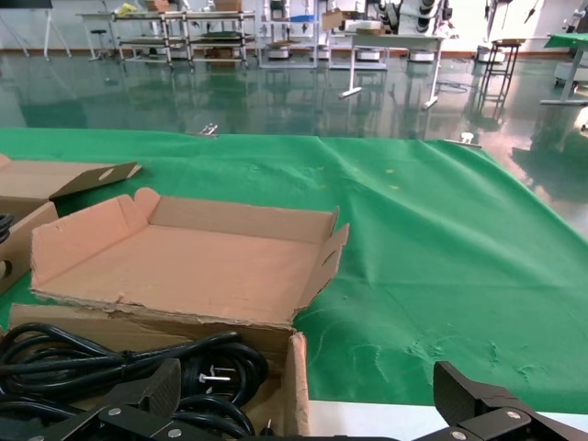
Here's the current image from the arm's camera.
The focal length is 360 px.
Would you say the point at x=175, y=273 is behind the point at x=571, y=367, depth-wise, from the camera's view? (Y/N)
Y.
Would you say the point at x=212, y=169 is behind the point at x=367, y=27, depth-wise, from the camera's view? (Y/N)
N.
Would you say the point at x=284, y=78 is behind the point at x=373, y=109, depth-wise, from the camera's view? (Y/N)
Y.
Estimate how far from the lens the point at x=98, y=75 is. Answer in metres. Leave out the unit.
4.38
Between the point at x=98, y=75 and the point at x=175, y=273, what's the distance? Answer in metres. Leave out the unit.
5.00
